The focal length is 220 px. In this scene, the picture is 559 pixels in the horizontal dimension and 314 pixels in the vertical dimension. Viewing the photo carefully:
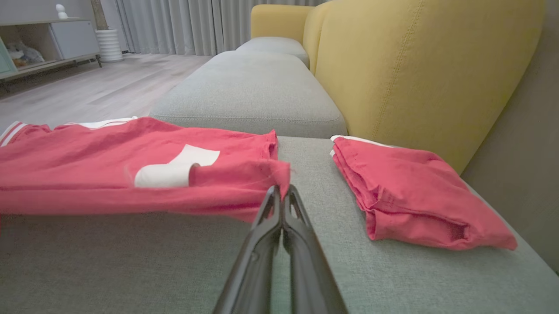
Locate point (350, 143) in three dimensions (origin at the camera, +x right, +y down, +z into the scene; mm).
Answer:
(94, -41, 287)

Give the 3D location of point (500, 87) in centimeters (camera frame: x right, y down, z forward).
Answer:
(45.8, -18.1, 42.4)

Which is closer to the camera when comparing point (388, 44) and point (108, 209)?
point (108, 209)

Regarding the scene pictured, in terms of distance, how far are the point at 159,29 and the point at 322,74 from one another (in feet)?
10.395

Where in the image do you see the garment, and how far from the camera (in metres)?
[131, 165], 0.228 metres

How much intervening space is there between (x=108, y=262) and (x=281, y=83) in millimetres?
680

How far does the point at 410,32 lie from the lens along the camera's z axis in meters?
0.399

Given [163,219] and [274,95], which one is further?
[274,95]

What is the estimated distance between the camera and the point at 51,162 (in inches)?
8.99

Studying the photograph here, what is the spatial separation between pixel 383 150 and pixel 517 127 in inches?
16.96

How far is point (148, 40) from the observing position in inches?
122.63

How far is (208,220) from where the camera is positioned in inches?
8.09

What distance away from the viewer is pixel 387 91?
1.530 ft

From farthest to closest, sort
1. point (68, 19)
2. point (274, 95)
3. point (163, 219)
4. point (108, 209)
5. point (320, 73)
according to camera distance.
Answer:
point (68, 19), point (320, 73), point (274, 95), point (163, 219), point (108, 209)

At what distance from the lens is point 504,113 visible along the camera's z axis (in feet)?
1.522

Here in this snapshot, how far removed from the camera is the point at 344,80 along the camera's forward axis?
709 millimetres

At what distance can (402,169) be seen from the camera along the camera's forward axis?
9.25 inches

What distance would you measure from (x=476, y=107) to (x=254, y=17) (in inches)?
101.61
